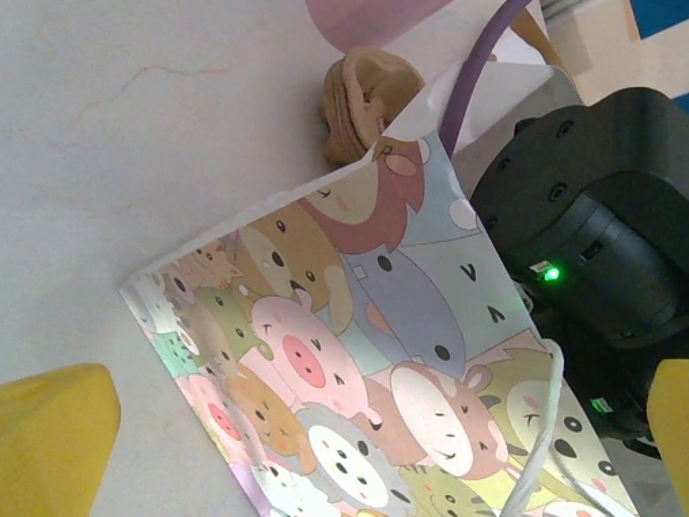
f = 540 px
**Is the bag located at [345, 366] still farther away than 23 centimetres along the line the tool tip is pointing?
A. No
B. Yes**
A. No

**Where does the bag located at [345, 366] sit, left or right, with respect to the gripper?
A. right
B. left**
B. left

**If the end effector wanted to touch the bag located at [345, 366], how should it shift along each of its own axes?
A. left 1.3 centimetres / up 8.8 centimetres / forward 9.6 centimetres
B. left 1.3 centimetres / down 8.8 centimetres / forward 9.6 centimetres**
B. left 1.3 centimetres / down 8.8 centimetres / forward 9.6 centimetres

